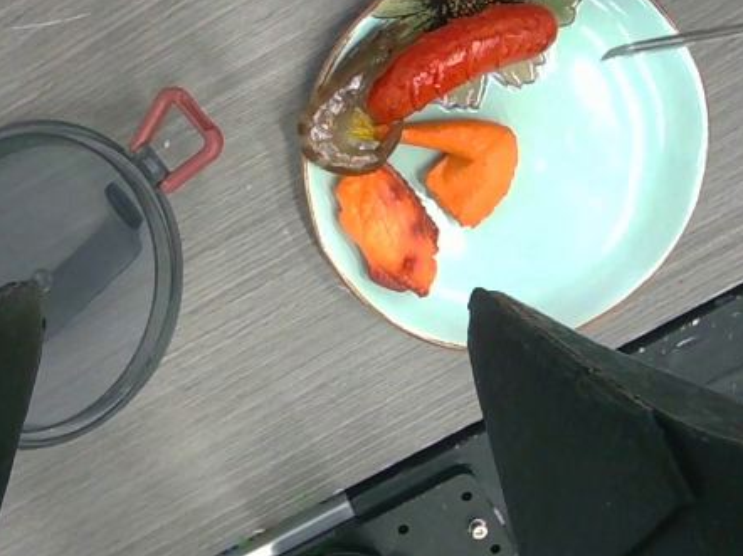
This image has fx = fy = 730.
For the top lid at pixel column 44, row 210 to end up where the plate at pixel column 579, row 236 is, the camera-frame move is 0.271 m right, 0.013 m down and 0.017 m forward.
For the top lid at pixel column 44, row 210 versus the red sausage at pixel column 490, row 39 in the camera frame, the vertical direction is down.
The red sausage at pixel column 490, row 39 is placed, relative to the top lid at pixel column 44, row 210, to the right in this shot.
